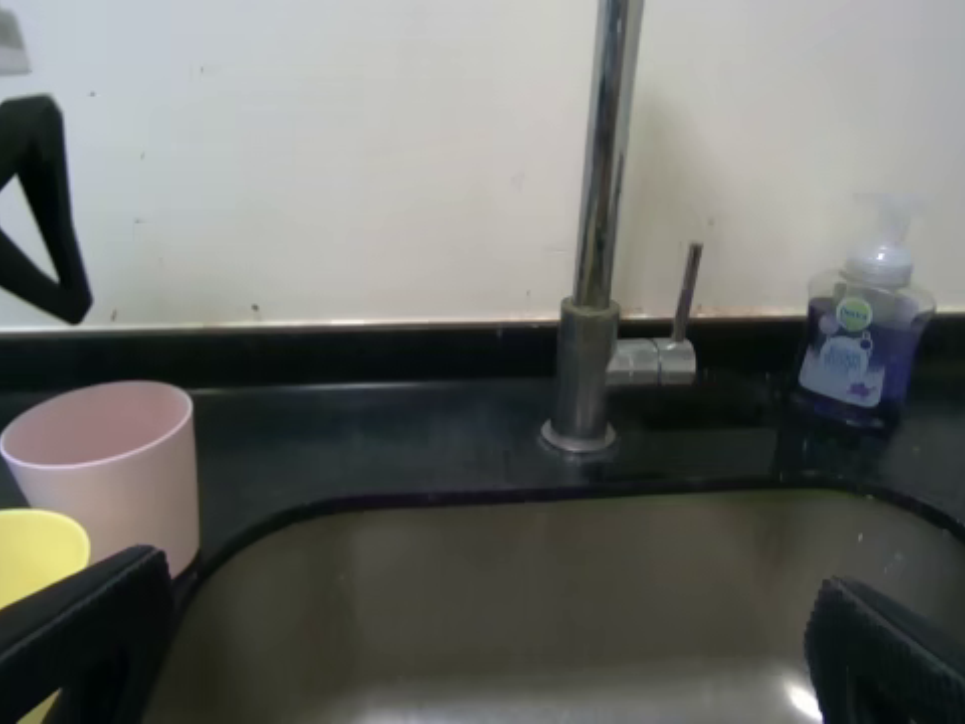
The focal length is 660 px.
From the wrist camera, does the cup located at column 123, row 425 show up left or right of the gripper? Left
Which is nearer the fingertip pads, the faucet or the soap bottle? The faucet
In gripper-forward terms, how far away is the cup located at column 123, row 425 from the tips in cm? Approx. 19.3cm
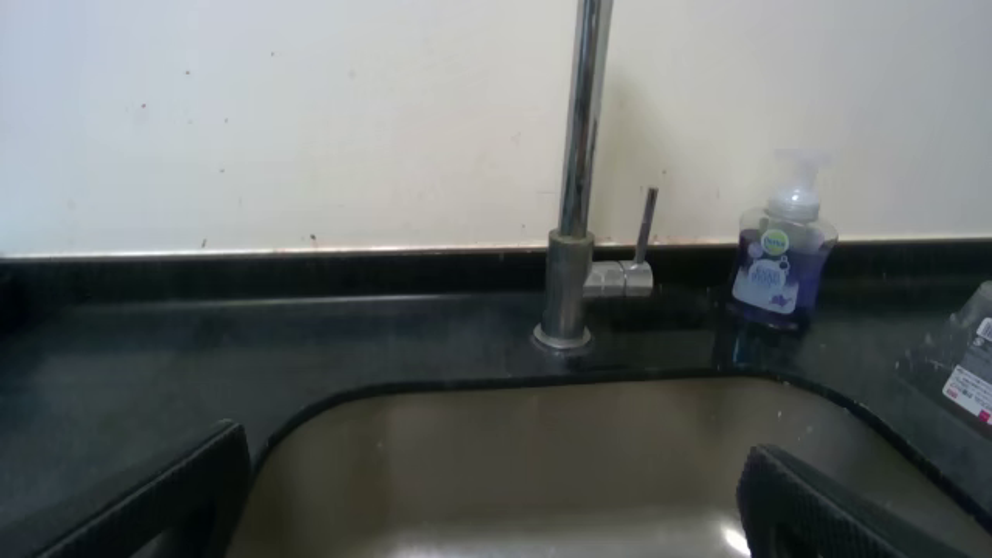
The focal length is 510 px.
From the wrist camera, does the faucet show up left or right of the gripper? Right
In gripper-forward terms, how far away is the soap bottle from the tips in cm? Approx. 34.6cm
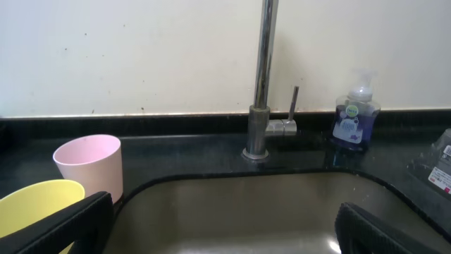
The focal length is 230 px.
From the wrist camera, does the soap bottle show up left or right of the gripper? Right
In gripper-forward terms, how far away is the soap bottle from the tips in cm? Approx. 34.6cm
